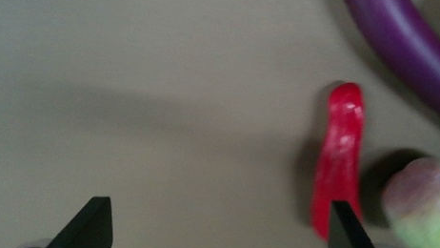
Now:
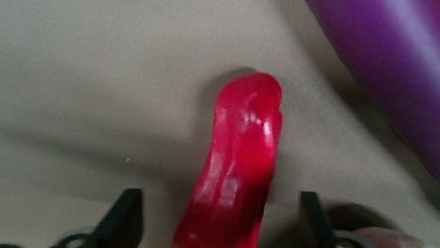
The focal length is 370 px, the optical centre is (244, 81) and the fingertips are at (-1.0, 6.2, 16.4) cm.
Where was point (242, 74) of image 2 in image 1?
[339, 84]
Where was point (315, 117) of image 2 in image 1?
[378, 101]
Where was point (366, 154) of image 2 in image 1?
[410, 118]
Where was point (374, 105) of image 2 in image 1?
[411, 91]
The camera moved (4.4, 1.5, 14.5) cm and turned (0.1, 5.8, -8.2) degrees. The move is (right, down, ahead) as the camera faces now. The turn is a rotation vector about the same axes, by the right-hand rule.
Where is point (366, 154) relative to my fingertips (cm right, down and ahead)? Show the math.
Same point in image 1: (410, 118)
Lens distortion: small, but there's too little parallax to triangulate reliably
Depth by eye ≈ 17.1 cm
Right of the camera = (x − centre x) × depth / focal length = (366 − 244) × 17.1 / 370 = 5.6 cm
Down from the camera = (y − centre y) × depth / focal length = (154 − 81) × 17.1 / 370 = 3.4 cm
From the fingertips = (right, down, depth) − fingertips = (5.6, 3.4, 17.1) − (-1.0, 6.2, 16.4) = (6.6, -2.8, 0.7) cm
Is that point where the fingertips would close? no
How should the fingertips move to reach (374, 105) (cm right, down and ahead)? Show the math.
Same point in image 1: (411, 91)
Lens distortion: small
Corrected for the turn = (411, 91) rotated by (-0.1, -5.8, 8.2) degrees = (365, 111)
Shift in x = 365 − 374 = -9 px, too small to triangulate
Depth by eye ≈ 15.1 cm
Right of the camera = (x − centre x) × depth / focal length = (374 − 244) × 15.1 / 370 = 5.3 cm
Down from the camera = (y − centre y) × depth / focal length = (105 − 81) × 15.1 / 370 = 1.0 cm
From the fingertips = (right, down, depth) − fingertips = (5.3, 1.0, 15.1) − (-1.0, 6.2, 16.4) = (6.3, -5.2, -1.3) cm
Is that point where the fingertips would close? no
